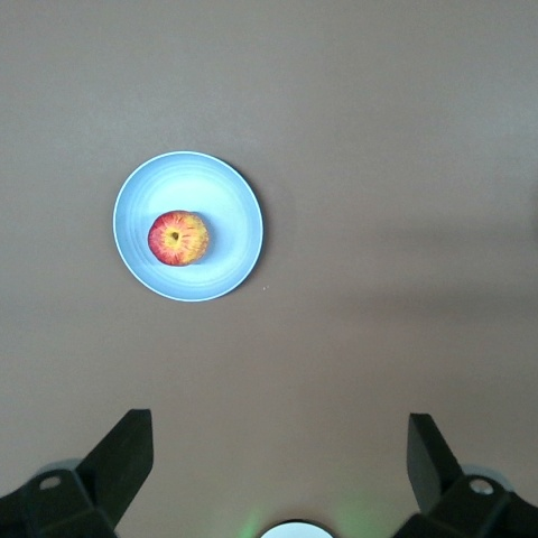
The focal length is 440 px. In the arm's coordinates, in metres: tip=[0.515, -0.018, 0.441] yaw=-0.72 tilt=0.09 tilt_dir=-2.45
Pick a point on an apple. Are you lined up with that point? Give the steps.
Apple: at (178, 238)
Going straight down, the gripper lands at: (305, 261)
Error right in the picture ≈ -0.152 m
Error up in the picture ≈ 0.042 m
Picture right, in the arm's axes = (cos(yaw), sin(yaw)) = (cos(-0.72), sin(-0.72)) = (0.752, -0.659)
Picture up, in the arm's axes = (-sin(yaw), cos(yaw)) = (0.659, 0.752)
Move = error right × picture right + error up × picture up = -0.152 × (0.752, -0.659) + 0.042 × (0.659, 0.752) = (-0.087, 0.132) m
Target = tip + move = (0.515, -0.018) + (-0.087, 0.132) = (0.428, 0.114) m
Length of the move = √((-0.087)² + 0.132²) = 0.158 m
Lined up (within 0.02 m)? 0.158 ≥ 0.02, so no
